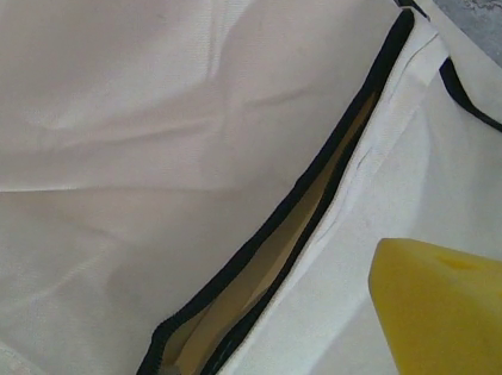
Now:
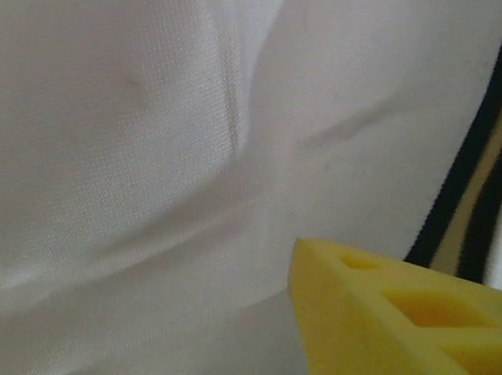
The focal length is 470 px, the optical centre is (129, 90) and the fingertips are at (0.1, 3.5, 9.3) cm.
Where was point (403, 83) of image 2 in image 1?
[315, 86]
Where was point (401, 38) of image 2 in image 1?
[317, 56]
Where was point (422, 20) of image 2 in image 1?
[332, 48]
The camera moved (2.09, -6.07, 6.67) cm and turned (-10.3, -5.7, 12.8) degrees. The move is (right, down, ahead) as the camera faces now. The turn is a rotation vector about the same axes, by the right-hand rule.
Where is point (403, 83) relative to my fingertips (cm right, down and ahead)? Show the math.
Match in image 1: (315, 86)
Lens distortion: small
With the camera's turn undone = (315, 86) rotated by (10.3, 5.7, -12.8) degrees = (361, -51)
Parallax in y = -51 − 83 = -134 px
Pixels from centre = -51 − 90 = -141 px
Depth = (focal length × move down − pixels from centre × move ahead) ÷ parallax = (470 × (-6.07) − (-141) × 6.67) ÷ (-134) = (-2852.9 − (-940.47)) ÷ (-134) = -1912.43 ÷ (-134) = 14.3 cm
Right of the camera = (x − centre x) × depth ÷ focal length = (403 − 129) × 14.3 ÷ 470 = 8.3 cm
Down from the camera = (y − centre y) × depth ÷ focal length = (83 − 90) × 14.3 ÷ 470 = -0.2 cm
Offset = (right, down, depth) − fingertips = (8.3, -0.2, 14.3) − (0.1, 3.5, 9.3) = (8.2, -3.7, 5.0) cm
If I closed now, would that point be between the fingertips? no
